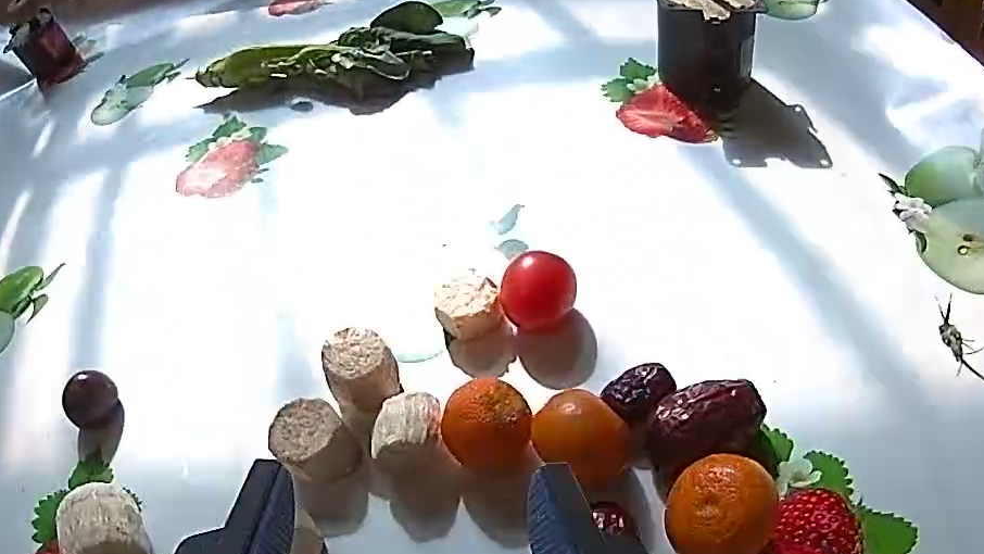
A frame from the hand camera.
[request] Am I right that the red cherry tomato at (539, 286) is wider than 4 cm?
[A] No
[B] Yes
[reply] [A]
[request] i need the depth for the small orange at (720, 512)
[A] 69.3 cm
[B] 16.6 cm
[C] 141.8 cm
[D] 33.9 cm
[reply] [B]
